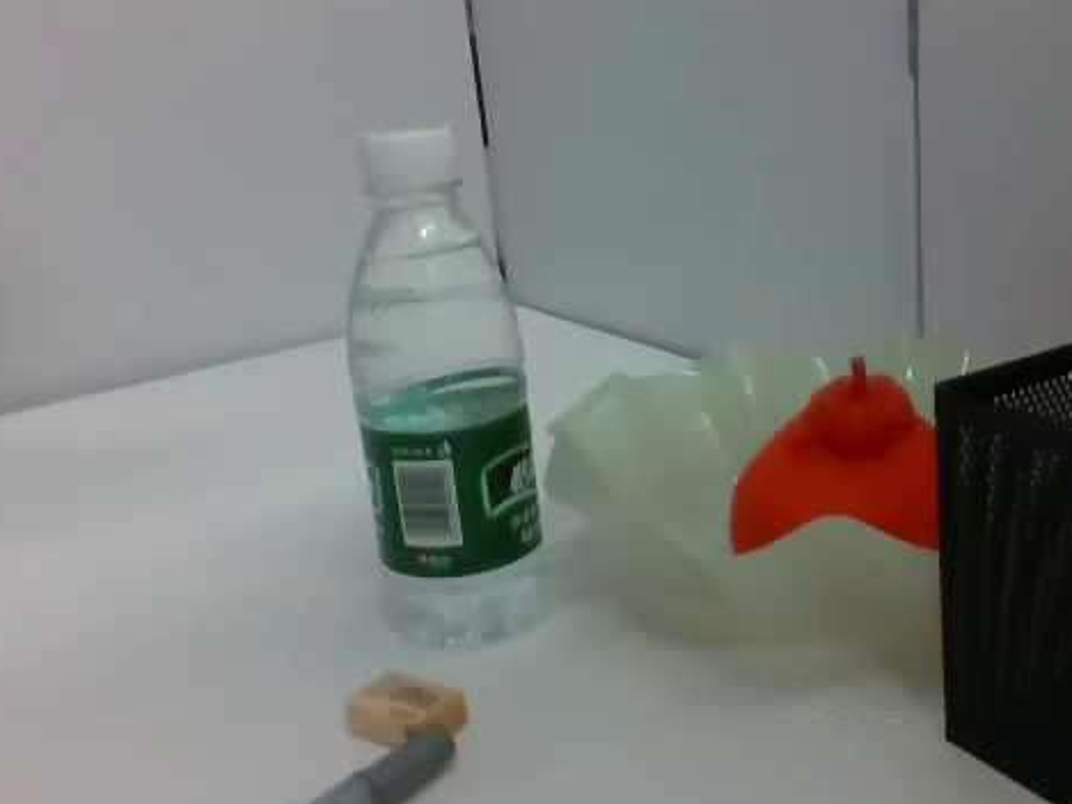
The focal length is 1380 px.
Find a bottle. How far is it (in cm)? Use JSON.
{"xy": [440, 397], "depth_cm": 46.1}
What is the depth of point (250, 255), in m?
0.89
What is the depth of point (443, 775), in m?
0.41
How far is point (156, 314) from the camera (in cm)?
87.0
